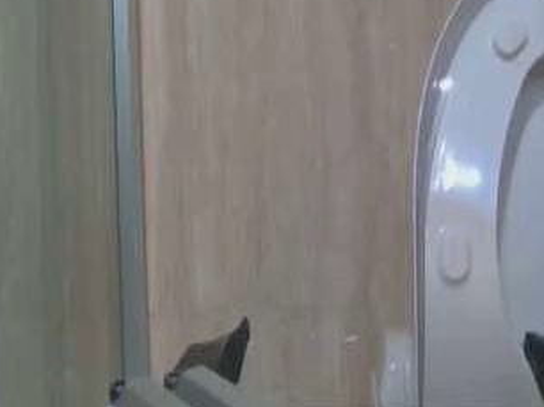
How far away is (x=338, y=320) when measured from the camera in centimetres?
96.9

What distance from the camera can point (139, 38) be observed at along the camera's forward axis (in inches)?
38.44

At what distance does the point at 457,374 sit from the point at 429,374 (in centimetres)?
3.0

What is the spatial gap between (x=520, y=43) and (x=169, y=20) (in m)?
0.57

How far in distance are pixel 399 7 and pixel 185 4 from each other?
34.8 centimetres

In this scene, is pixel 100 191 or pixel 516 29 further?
pixel 100 191

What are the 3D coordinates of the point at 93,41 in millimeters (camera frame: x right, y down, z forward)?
(-270, -188, 941)

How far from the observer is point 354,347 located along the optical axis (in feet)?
3.18

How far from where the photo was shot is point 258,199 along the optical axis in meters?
0.97

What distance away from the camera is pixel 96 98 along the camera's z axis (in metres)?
0.95

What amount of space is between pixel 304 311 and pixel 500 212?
0.43 m

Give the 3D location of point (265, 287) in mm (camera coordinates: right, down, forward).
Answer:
(-5, 105, 979)

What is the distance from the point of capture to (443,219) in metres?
0.60

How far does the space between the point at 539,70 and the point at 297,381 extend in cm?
55.6

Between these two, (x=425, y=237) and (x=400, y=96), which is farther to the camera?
(x=400, y=96)

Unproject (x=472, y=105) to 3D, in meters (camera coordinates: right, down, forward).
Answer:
(0.225, -0.081, 0.619)

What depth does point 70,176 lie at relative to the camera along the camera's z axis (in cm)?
87.4

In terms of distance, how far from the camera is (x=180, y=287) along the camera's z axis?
996 millimetres

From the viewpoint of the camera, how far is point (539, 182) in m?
0.65

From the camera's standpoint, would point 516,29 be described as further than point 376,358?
No

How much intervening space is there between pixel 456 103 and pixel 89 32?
57.4 centimetres
